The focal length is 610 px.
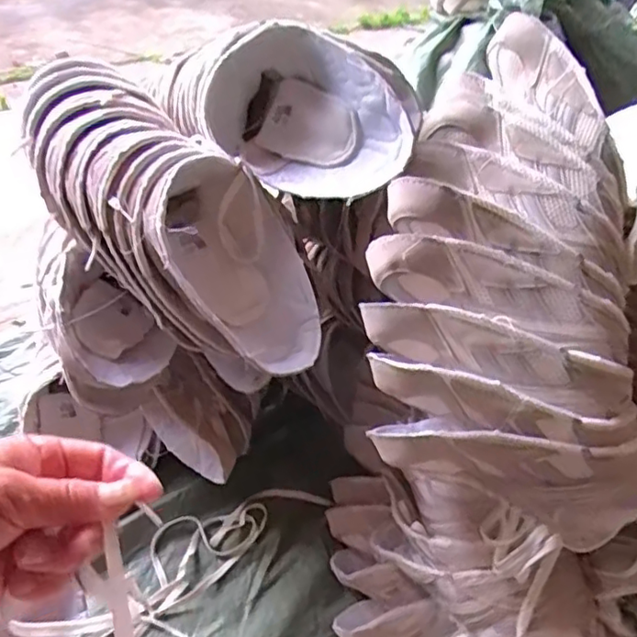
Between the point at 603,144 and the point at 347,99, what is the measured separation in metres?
0.245

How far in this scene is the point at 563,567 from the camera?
57.9cm

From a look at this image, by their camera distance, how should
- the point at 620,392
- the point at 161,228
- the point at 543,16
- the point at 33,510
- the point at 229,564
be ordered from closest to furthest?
the point at 33,510, the point at 620,392, the point at 161,228, the point at 229,564, the point at 543,16

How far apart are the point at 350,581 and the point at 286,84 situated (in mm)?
579

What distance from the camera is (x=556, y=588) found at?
22.68 inches

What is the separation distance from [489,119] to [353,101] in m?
0.133

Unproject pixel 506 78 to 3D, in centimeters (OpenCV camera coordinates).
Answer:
(18.7, -23.9, 60.5)

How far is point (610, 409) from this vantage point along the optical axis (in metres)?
0.480

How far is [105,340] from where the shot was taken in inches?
26.68

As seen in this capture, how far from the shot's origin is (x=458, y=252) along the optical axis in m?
0.507

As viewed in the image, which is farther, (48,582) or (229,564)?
(229,564)

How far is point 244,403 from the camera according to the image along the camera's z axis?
777 mm

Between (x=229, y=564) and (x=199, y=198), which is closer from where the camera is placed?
(x=199, y=198)

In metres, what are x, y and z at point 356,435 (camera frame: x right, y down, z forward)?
(0.054, 0.164, 0.855)

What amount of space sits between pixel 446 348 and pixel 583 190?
18.3 cm

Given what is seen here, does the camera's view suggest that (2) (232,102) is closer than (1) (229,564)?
Yes

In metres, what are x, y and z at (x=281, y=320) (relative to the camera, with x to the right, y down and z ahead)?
(-0.038, 0.002, 0.622)

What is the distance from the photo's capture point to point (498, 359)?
0.485 m

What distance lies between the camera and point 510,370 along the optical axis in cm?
48.5

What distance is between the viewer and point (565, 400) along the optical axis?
0.474 m

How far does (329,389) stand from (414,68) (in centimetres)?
73.0

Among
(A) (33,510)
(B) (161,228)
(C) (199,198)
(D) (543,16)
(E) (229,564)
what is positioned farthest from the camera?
(D) (543,16)

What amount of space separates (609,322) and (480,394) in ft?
0.401
